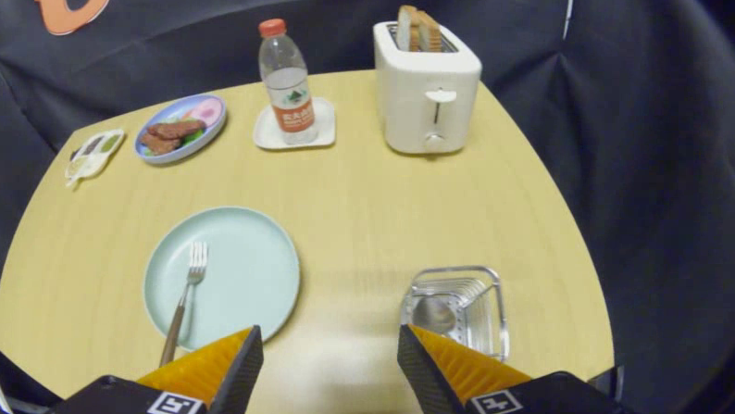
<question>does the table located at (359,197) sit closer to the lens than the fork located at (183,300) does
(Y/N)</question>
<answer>N</answer>
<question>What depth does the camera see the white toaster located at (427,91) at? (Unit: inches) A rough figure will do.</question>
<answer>Maybe 13 inches.</answer>
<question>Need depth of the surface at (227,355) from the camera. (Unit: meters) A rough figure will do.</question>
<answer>0.10 meters, roughly.</answer>
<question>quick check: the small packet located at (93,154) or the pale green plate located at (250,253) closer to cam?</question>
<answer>The pale green plate is the nearer one.</answer>
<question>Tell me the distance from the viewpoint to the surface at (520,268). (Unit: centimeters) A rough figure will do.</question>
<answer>I'd estimate 32 centimeters.</answer>
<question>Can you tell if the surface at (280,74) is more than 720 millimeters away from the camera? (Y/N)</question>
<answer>N</answer>
